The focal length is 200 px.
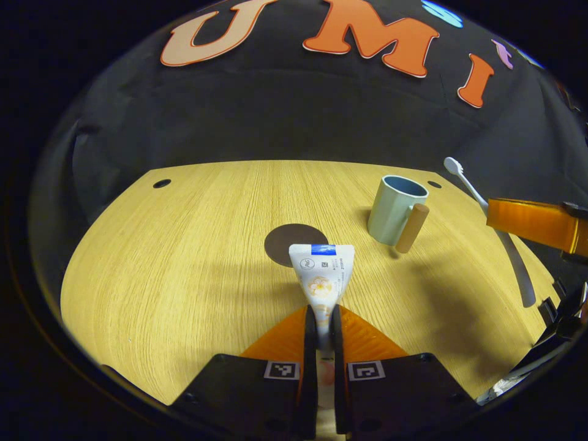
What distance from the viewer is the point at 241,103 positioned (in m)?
0.445

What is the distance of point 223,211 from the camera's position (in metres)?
0.368

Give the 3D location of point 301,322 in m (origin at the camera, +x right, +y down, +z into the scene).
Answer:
(0.002, 0.075, 0.111)

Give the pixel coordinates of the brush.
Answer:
[471,188]

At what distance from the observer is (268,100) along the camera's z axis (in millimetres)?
448

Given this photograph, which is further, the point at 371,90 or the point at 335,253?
the point at 371,90

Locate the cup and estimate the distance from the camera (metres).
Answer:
(393, 208), 0.252 metres

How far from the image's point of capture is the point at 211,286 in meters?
0.226

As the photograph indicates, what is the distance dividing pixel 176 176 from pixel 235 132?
231mm

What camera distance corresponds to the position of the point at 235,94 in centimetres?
42.1

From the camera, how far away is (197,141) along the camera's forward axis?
0.520 m

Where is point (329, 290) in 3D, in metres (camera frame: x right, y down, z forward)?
(0.022, 0.052, 0.120)

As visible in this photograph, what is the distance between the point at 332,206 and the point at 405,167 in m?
0.471

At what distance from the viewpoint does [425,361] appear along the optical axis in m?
0.046

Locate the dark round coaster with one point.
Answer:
[289,239]

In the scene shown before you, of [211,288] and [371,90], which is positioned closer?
[211,288]

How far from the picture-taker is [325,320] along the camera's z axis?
11.0 cm

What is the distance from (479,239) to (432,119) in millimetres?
480

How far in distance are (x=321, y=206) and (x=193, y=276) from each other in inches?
10.71

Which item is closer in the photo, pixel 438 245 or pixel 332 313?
pixel 332 313
